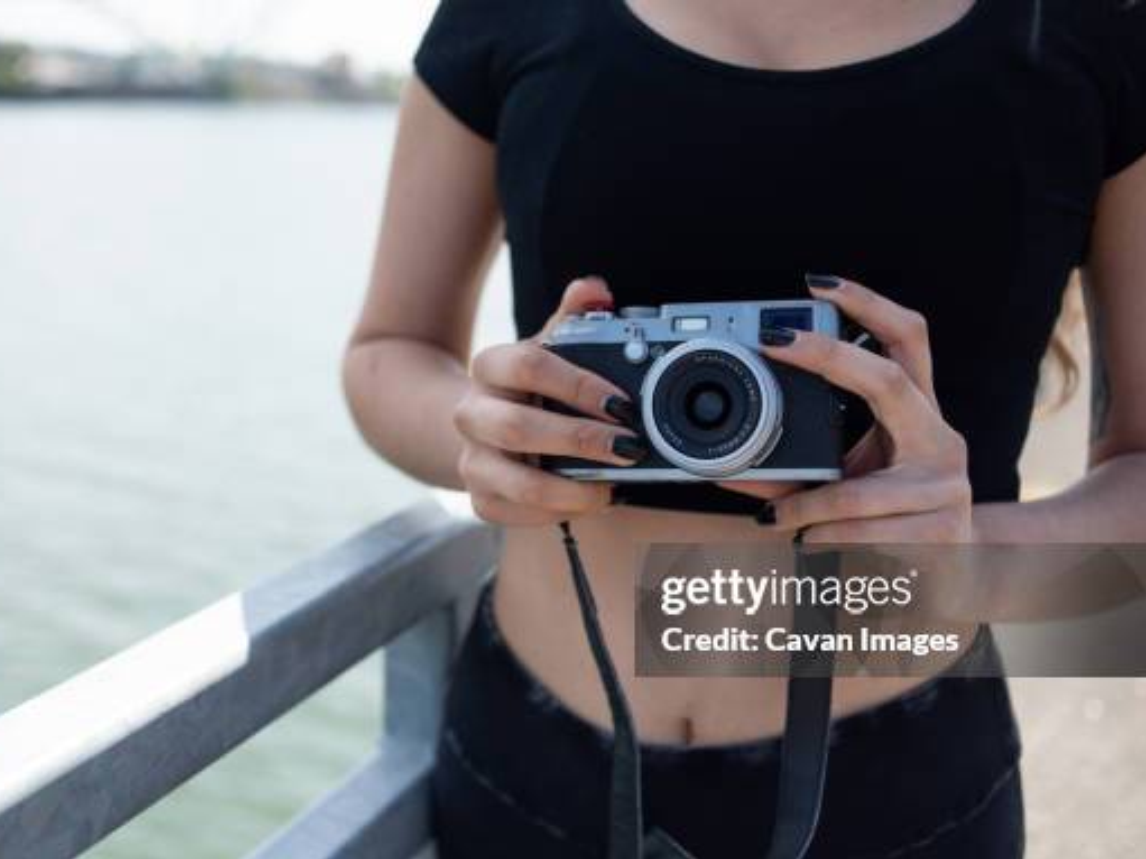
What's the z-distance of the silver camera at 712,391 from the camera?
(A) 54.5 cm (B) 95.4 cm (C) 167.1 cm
B

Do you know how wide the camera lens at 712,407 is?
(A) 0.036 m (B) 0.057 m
B

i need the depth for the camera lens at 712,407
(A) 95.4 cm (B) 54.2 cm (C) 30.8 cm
A

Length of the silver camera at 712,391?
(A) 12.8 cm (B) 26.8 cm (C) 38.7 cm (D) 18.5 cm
A

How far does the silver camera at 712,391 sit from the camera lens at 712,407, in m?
0.007 m

